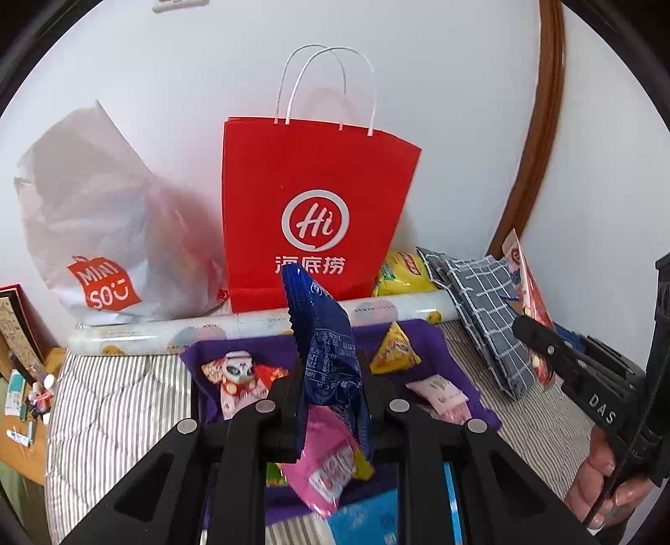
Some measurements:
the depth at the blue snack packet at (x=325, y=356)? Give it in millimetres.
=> 100 millimeters.
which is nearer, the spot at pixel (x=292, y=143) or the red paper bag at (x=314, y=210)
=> The spot at pixel (x=292, y=143).
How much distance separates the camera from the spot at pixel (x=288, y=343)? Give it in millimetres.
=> 315 millimeters.
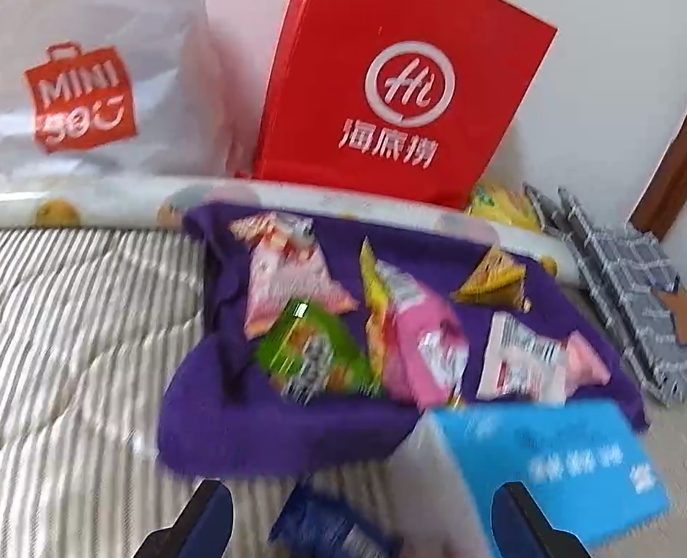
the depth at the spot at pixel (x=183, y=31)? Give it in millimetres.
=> 285 millimeters.
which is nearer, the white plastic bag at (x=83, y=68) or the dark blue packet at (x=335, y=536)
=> The dark blue packet.
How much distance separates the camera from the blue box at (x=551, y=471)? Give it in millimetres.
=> 178 millimeters.
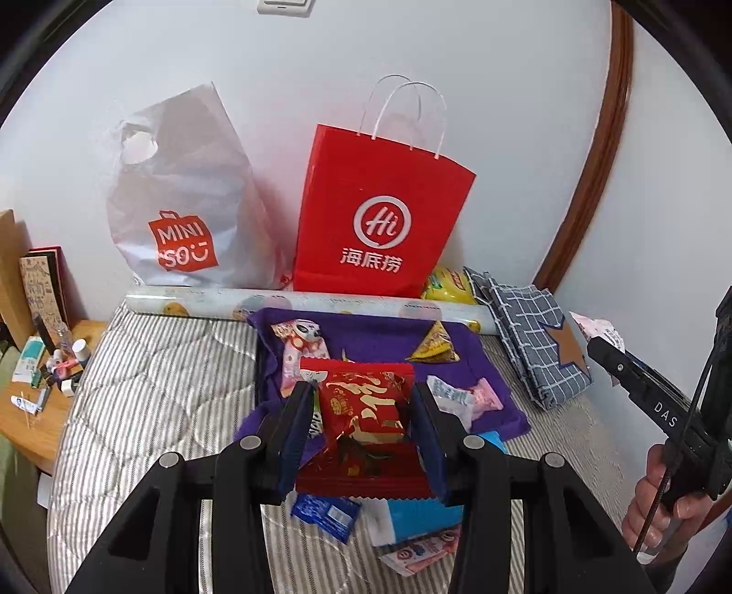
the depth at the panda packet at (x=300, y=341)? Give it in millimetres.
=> 313 millimeters.
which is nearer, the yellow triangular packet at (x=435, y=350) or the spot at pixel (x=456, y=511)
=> The spot at pixel (x=456, y=511).
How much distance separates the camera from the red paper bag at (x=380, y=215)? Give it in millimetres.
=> 383 millimeters.
